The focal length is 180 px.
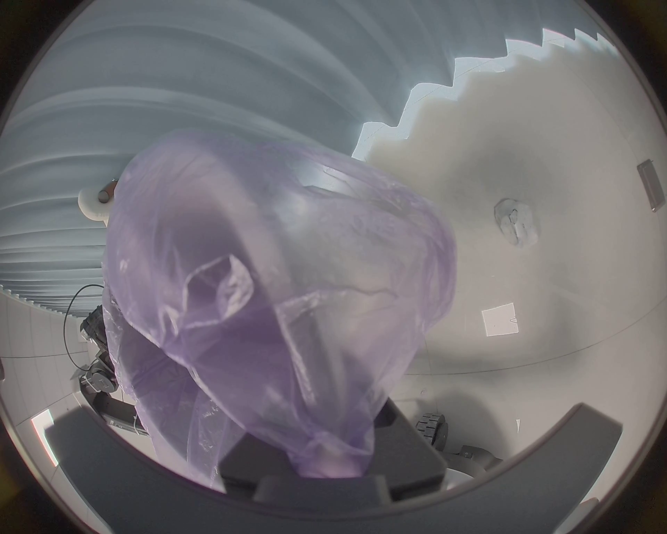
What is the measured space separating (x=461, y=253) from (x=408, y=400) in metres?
0.469

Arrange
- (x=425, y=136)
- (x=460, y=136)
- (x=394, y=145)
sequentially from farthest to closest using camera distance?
(x=394, y=145), (x=425, y=136), (x=460, y=136)

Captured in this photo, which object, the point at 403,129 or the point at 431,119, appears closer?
the point at 431,119

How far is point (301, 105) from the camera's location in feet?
1.190

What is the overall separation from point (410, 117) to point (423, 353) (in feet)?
2.222

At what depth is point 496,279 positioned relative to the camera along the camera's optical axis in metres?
0.313

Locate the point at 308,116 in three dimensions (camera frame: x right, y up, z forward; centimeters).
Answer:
(-6.6, 39.9, 39.2)

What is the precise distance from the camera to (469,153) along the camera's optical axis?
0.323m

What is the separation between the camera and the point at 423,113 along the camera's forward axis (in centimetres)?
37.8

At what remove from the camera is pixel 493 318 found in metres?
0.317

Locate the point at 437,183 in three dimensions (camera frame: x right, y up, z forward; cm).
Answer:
(26.5, 21.3, 39.5)

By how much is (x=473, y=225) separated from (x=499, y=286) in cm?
15.0

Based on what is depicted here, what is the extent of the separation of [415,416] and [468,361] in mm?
269

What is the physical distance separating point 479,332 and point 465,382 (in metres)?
0.147

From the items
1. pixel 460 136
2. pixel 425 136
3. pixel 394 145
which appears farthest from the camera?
pixel 394 145

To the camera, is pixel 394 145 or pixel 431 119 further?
pixel 394 145

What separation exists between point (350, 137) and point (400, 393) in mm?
841

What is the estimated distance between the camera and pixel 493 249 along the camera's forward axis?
315mm

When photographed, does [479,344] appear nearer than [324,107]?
Yes

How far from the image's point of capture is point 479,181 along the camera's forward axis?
1.047 feet

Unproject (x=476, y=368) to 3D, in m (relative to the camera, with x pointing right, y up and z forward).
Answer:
(0.355, -0.251, 0.334)

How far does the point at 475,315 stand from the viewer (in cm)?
34.8

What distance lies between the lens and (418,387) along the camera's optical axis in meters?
0.444
